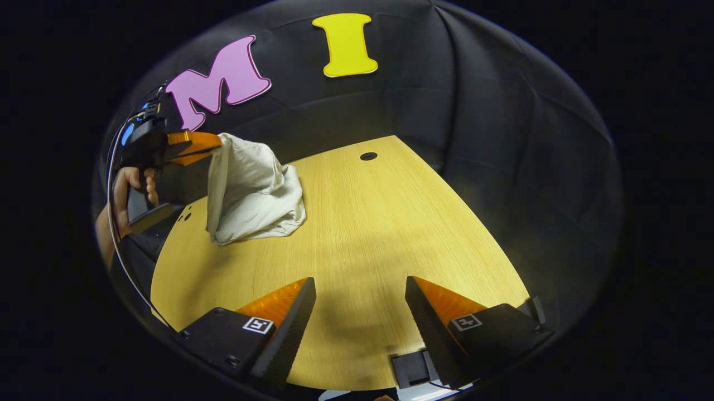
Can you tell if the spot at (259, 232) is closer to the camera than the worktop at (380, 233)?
no
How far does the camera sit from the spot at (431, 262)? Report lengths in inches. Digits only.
10.1
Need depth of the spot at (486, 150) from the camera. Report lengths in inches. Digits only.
18.5
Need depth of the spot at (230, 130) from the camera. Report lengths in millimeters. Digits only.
443
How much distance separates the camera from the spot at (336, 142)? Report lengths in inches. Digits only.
25.0
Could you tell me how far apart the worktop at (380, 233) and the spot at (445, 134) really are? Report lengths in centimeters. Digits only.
55.8
